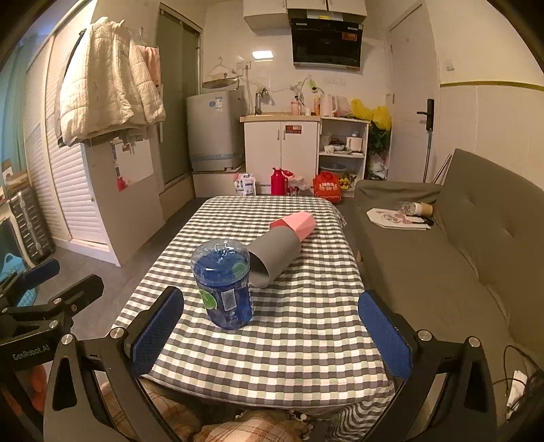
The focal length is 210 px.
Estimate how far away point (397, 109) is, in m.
1.570
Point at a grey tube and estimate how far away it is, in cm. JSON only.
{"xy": [275, 253], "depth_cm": 31.9}
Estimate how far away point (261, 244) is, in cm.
32.5
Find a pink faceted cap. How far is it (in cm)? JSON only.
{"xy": [296, 223], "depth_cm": 40.2}
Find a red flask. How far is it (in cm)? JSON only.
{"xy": [277, 182], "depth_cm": 168.7}
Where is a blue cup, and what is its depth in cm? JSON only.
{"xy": [223, 282], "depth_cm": 22.2}
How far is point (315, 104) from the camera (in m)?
1.834
